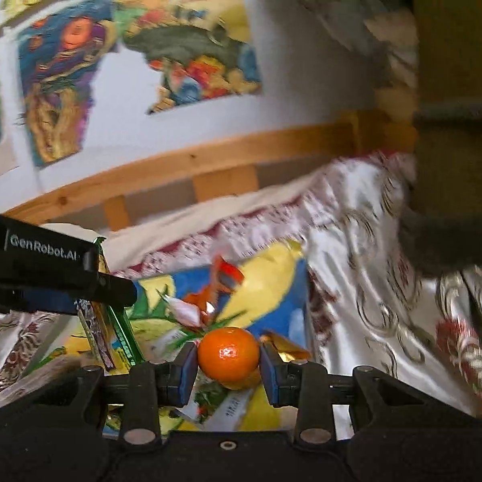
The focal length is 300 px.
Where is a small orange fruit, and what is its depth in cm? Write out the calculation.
Location: (228, 351)
Edge pixels: (215, 380), (242, 329)
Apparent size = √((242 − 215)² + (380 − 329)²) = 58 px
Real size ≈ 2.7 cm
Depth = focal length × real size ÷ apparent size = 300 × 2.7 ÷ 58 = 14.0 cm
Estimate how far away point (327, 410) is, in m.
0.07
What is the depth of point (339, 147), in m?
0.52
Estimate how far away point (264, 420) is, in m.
0.21
